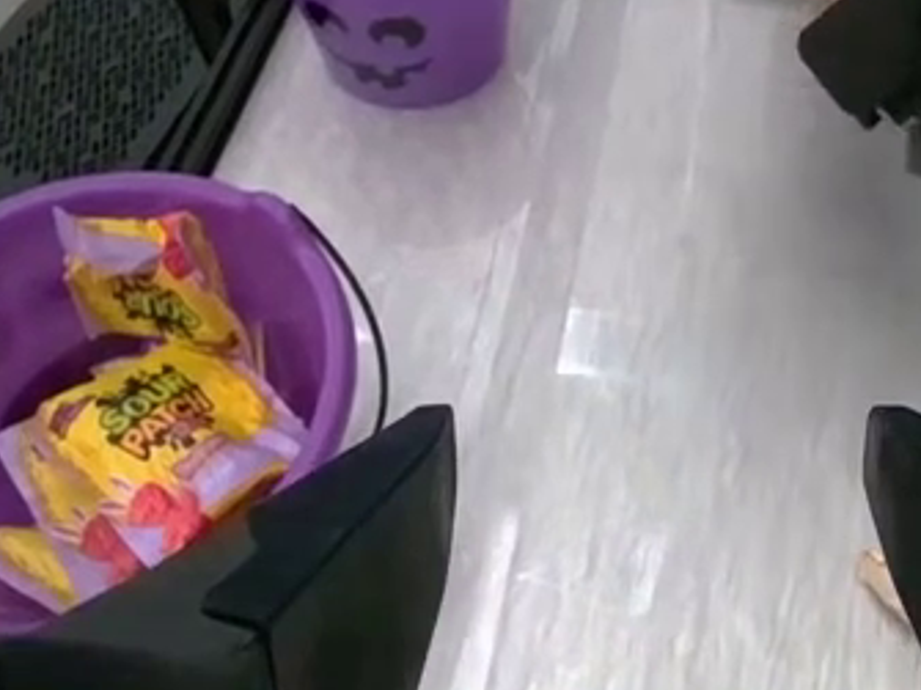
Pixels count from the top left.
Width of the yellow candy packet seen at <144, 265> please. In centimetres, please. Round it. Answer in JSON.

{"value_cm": 6}

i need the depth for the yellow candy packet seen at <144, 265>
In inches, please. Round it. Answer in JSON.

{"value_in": 12}

